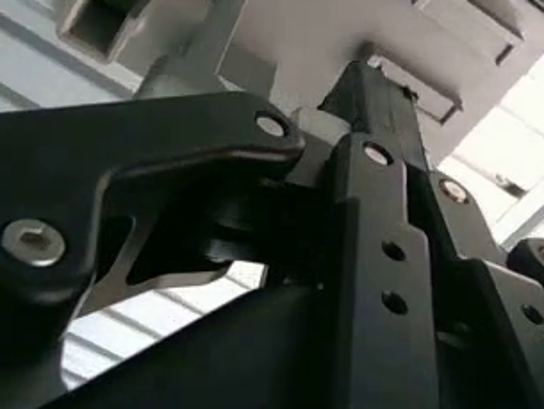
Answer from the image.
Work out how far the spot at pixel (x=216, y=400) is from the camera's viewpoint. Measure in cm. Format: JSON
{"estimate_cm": 7.4}
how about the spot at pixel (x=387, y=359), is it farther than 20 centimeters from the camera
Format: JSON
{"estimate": false}
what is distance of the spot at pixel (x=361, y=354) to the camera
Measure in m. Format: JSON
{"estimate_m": 0.076}
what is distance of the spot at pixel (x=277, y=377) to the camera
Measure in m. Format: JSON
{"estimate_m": 0.080}
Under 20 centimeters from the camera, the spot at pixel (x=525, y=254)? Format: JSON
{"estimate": true}
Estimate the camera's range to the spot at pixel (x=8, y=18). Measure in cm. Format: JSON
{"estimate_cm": 37.2}
